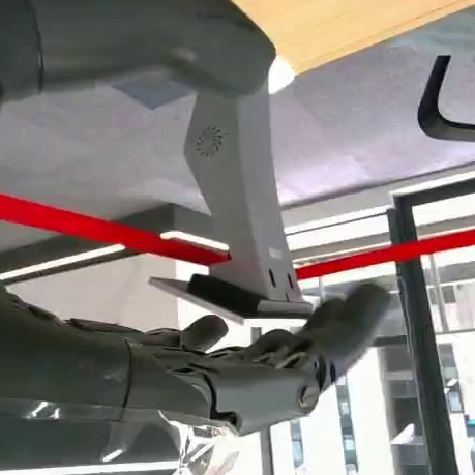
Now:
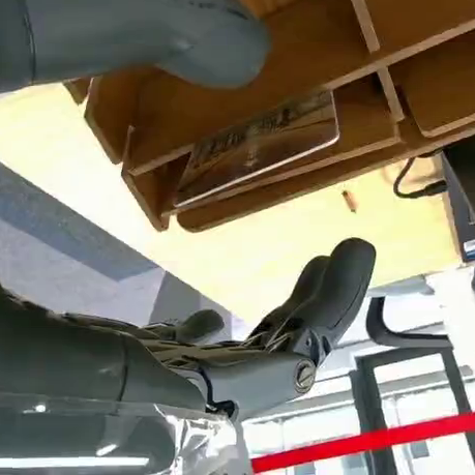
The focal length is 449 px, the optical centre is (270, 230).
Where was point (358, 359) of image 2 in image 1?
[397, 198]
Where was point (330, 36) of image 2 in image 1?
out of view
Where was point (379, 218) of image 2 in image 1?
out of view
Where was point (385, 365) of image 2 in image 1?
[424, 205]
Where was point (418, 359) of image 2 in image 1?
[459, 198]
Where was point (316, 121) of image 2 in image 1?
out of view
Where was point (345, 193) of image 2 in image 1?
out of view
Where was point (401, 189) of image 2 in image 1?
out of view
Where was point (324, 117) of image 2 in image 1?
out of view
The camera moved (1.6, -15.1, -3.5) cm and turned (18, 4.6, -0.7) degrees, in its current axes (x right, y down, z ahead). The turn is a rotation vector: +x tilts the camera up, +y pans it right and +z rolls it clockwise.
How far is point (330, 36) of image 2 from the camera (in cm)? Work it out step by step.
Same point in image 1: out of view, so can't triangulate
Depth by eye ~ 17.0 cm
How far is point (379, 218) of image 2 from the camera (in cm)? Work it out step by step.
Same point in image 1: out of view, so can't triangulate
Depth by eye ~ 47.0 cm
